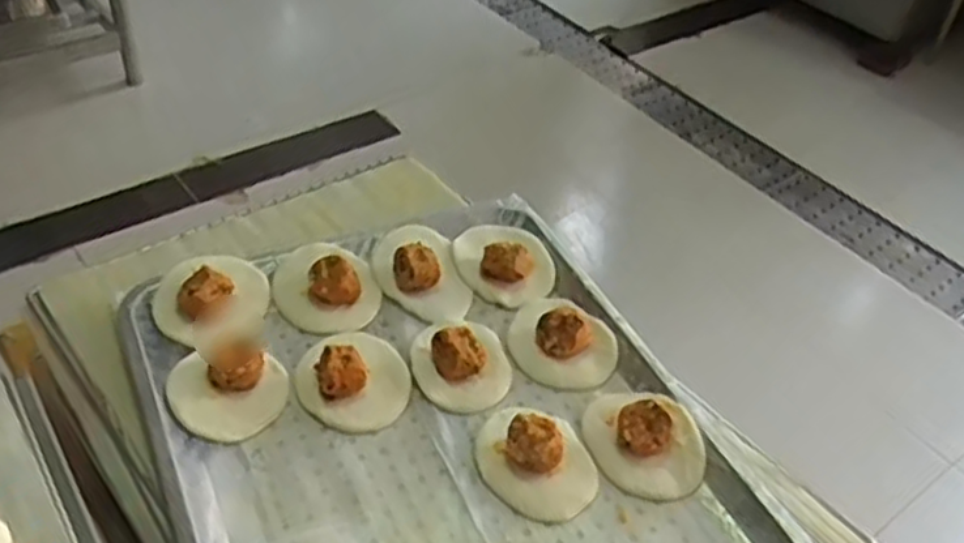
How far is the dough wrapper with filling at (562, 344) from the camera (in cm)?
74.7
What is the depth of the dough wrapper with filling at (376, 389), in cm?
69.6
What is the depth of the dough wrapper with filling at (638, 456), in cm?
67.6
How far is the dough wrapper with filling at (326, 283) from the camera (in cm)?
76.2
